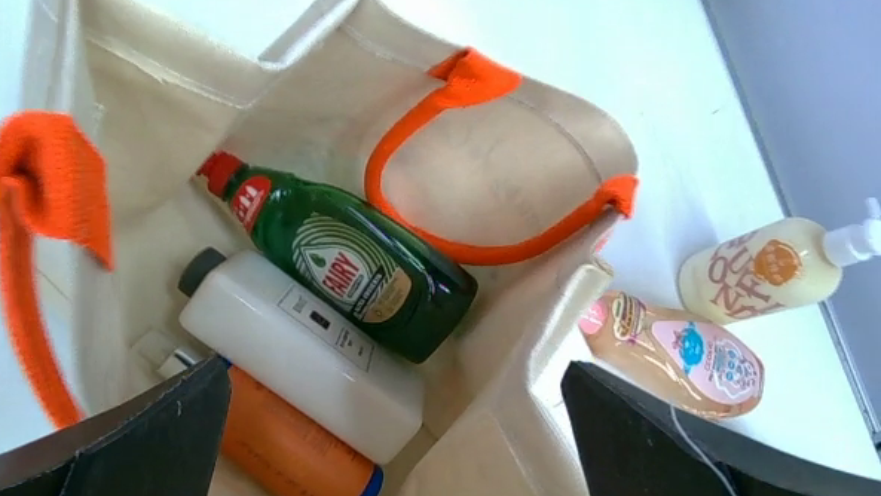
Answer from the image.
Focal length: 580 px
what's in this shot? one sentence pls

A gripper is over an open cream fabric bag holding several bottles, with two more bottles lying on the white surface beside it.

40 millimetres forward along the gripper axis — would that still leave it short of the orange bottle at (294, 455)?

yep

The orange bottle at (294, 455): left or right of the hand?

left

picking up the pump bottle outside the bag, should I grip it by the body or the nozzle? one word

Body

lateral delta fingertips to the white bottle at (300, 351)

left by 66 millimetres

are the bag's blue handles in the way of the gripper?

The bag's handles are orange, not blue.

